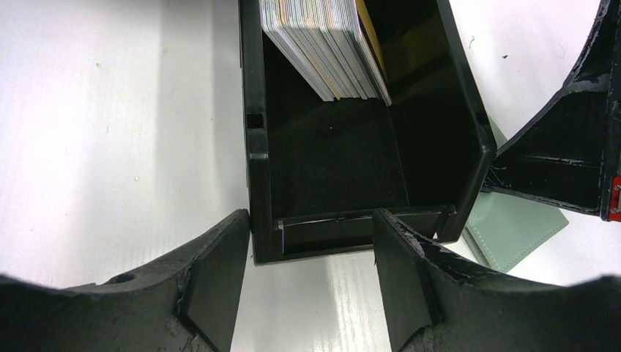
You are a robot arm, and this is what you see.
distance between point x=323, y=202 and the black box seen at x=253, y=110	9.2 centimeters.
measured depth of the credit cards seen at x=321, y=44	17.4 centimeters.
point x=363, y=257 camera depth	20.3 centimeters.
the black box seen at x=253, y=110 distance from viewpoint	13.5 centimeters.
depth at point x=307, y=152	21.8 centimeters.
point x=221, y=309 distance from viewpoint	10.1 centimeters.
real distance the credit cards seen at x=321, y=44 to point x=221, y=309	14.0 centimeters.
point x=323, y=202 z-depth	20.8 centimeters.
